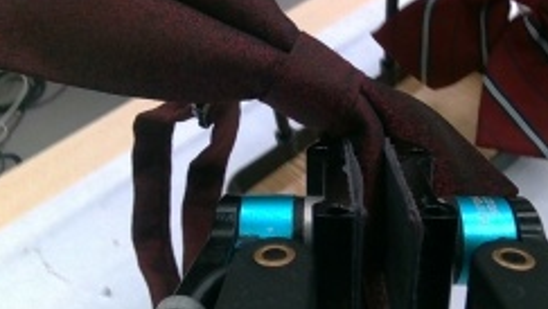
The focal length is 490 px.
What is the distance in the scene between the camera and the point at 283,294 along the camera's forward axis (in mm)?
64

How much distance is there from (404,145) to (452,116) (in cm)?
24.9

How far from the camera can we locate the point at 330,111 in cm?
9.0

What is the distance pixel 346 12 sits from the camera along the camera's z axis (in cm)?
44.0

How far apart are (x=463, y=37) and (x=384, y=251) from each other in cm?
22.5

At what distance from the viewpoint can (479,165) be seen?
95mm

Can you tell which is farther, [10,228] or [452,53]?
[10,228]

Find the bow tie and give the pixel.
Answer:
(179,10)

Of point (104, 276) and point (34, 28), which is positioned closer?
point (34, 28)

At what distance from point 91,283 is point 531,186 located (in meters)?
0.271

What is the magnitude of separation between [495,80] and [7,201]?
1.138ft

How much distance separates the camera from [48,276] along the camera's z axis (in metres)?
0.309

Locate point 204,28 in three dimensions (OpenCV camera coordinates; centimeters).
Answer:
(-1.1, -2.0, 8.1)

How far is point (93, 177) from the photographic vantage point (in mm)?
353

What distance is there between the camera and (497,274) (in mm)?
65

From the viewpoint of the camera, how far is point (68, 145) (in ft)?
1.324

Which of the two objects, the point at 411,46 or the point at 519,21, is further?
the point at 411,46

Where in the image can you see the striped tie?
(528, 55)

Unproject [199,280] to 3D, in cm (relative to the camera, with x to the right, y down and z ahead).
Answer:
(-1.1, 1.9, 7.6)
